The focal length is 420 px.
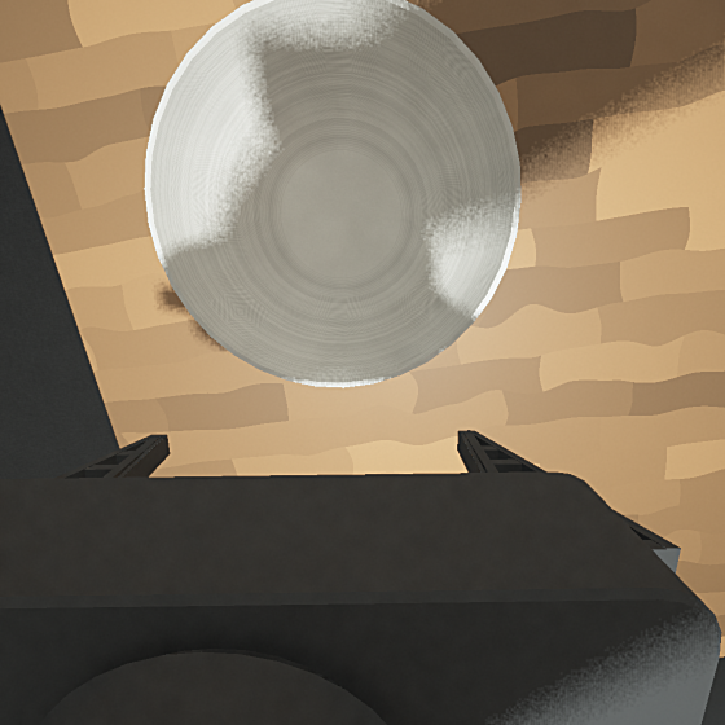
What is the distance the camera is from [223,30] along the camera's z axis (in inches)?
7.62

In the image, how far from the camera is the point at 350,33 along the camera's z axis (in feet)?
0.69

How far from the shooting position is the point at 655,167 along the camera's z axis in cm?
26.3

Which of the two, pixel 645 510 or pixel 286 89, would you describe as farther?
pixel 645 510

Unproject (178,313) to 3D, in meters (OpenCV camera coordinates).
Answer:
(-0.134, -0.035, 0.302)

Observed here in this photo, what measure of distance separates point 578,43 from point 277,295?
0.774 feet

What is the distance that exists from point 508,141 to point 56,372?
1178 millimetres

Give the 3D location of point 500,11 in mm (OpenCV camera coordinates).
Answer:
(80, -205, 242)

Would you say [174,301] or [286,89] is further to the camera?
[174,301]

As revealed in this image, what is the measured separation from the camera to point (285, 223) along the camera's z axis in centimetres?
27.7

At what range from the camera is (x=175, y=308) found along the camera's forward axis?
0.30m

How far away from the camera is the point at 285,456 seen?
33.4 centimetres

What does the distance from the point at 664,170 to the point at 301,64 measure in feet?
0.76

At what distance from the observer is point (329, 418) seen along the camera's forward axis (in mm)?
323

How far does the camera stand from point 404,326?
0.871ft

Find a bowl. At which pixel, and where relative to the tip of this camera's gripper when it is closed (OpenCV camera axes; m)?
(333, 188), offset (-0.002, -0.141, 0.124)

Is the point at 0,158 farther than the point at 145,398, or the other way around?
the point at 0,158

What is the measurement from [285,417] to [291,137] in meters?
0.19
